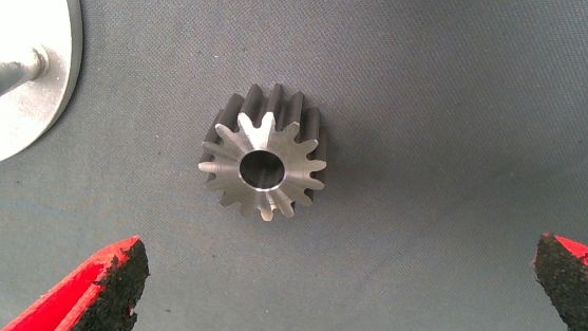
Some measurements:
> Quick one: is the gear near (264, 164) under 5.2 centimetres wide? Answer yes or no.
Yes.
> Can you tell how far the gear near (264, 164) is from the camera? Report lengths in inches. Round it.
6 inches.
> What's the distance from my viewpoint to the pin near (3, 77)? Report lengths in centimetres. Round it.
12 centimetres.
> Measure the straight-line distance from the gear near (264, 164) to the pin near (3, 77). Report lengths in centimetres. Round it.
8 centimetres.
